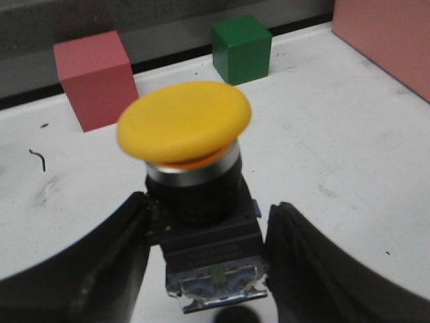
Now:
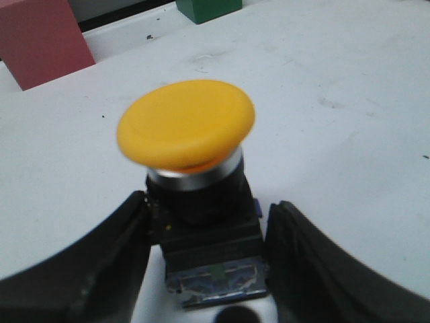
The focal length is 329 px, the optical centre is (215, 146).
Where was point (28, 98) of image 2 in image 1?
[87, 138]
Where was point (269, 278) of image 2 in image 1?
on the gripper
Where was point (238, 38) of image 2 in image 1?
[261, 108]
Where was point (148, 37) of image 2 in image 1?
hidden
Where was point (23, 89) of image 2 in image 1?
[84, 131]
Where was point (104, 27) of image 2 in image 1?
[149, 73]
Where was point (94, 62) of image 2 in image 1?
hidden
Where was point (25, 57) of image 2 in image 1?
[91, 108]
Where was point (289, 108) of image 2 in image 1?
[296, 189]
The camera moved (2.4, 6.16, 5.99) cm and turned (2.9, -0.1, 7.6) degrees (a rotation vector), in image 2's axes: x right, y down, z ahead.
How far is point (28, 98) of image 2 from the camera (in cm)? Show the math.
In image 1: (87, 138)
Lens distortion: small
Corrected for the turn = (87, 138) rotated by (-2.9, 0.1, -7.6) degrees = (89, 172)
Parallax in y = 172 − 98 = 74 px
Pixels from centre = 172 − 146 = 26 px
Depth = (focal length × move down − pixels from centre × move ahead) / parallax = (329 × 6.16 − 26 × 5.99) / 74 = (2026.64 − 155.74) / 74 = 1870.9 / 74 = 25.3 cm
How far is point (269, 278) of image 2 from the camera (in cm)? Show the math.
In image 1: it moves with the camera, so can't triangulate
Depth by eye ≈ 11.6 cm
